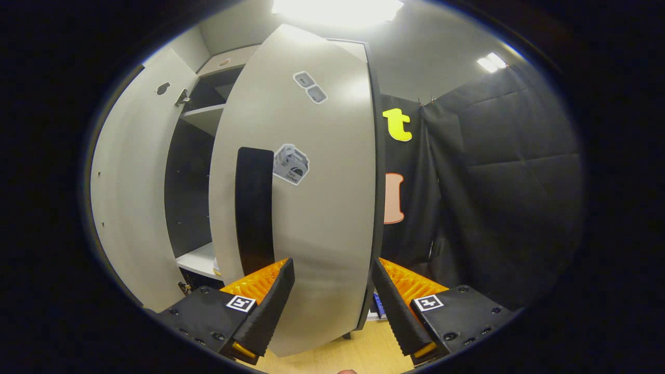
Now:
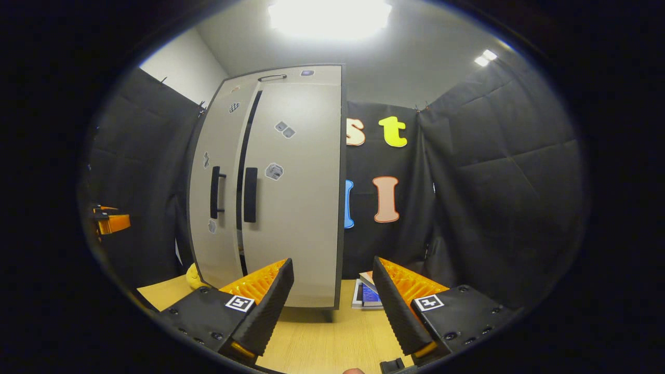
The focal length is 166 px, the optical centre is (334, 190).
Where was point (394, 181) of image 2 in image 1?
[399, 178]
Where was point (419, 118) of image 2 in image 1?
[423, 112]
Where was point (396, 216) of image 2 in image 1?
[401, 216]
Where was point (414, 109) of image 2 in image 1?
[417, 102]
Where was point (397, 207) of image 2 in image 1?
[402, 207]
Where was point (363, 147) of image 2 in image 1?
hidden
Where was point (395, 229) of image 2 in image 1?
[398, 230]
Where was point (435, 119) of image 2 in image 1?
[443, 115]
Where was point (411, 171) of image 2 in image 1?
[415, 168]
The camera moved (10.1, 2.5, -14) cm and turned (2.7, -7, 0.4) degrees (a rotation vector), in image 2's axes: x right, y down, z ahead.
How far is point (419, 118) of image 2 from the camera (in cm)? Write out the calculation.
Same point in image 1: (423, 112)
Lens distortion: too large to triangulate
Estimated depth: about 104.8 cm
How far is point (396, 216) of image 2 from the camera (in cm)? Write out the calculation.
Same point in image 1: (401, 216)
Lens distortion: small
Corrected for the turn = (401, 216) rotated by (-2.7, 7, -0.4) degrees = (427, 225)
Shift in x = 427 - 396 = 31 px
Pixels from centre = 427 - 334 = 93 px
Depth = (focal length * move right - pixels from centre * move ahead) / shift = (166 * 10.1 - 93 * (-14)) / 31 = (1676.6 - (-1302)) / 31 = 2978.6 / 31 = 96.1 cm
